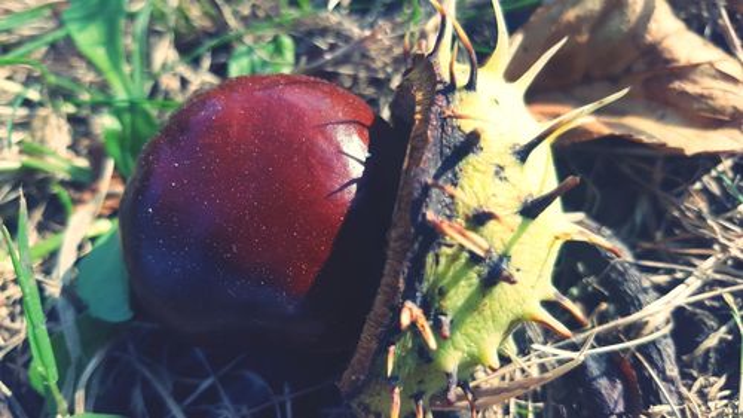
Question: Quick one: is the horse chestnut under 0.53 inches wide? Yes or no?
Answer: No

